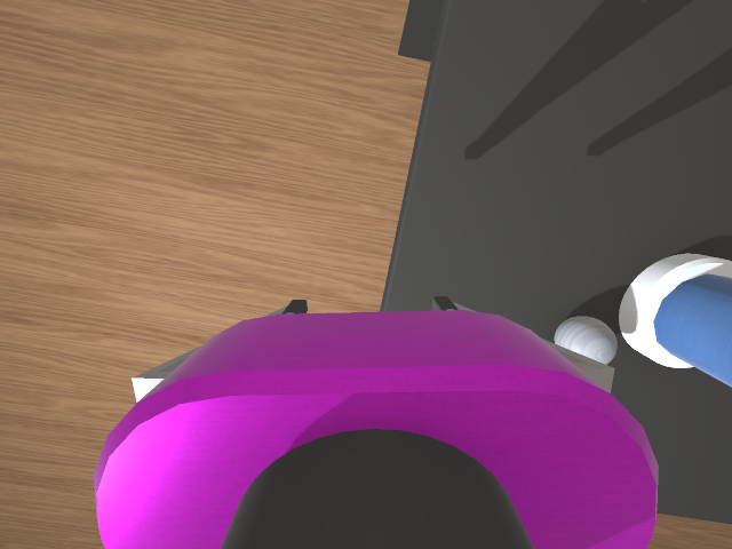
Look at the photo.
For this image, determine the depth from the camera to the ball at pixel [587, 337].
approx. 8.9 inches
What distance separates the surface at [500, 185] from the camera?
approx. 9.2 inches
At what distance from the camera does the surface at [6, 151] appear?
approx. 42.3 inches
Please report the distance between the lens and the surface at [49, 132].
approx. 41.7 inches
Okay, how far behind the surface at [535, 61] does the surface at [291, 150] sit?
approx. 33.8 inches
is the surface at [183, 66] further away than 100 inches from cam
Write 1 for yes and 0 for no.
0
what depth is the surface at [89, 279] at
approx. 46.8 inches
